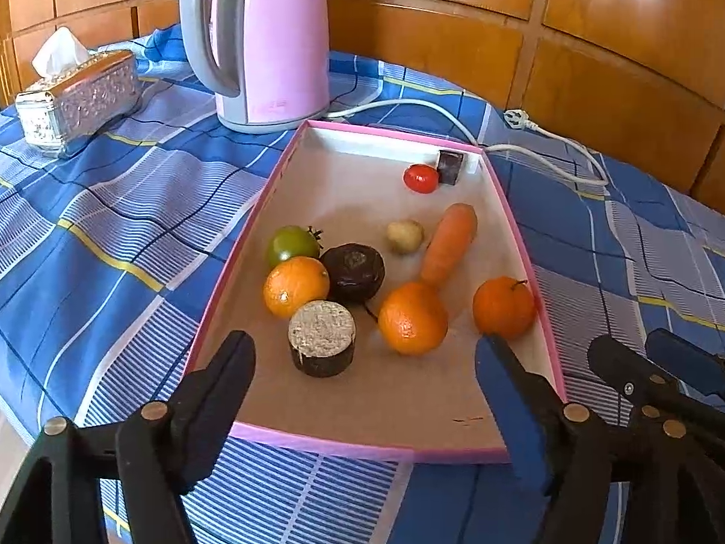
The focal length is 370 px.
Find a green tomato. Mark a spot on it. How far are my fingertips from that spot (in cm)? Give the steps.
Where the fingertips would meet: pixel (362, 333), depth ≈ 13.1 cm
Green tomato: pixel (292, 242), depth ≈ 22.3 cm
Ahead = object depth − fingertip depth = 22.3 − 13.1 = 9.2 cm
Right of the fingertips ≈ -4.3 cm
Down from the fingertips ≈ -3.1 cm
Distance = √(ahead² + right² + down²) = √(9.2² + (-4.3)² + (-3.1)²) = 10.6 cm
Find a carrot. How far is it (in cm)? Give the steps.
Location: (455, 231)
Edge pixels: (432, 236), (465, 252)
Size in the image = √((465 − 432)² + (252 − 236)²) = 37 px
Actual size ≈ 2.6 cm
Distance = focal length × actual size / size in the image = 370 × 2.6 / 37 = 26.0 cm
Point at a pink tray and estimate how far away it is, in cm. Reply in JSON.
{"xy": [391, 407], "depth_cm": 17.8}
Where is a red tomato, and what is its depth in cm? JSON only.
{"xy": [422, 179], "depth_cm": 32.3}
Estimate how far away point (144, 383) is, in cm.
16.8
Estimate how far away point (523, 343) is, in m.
0.211
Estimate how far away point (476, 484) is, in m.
0.148
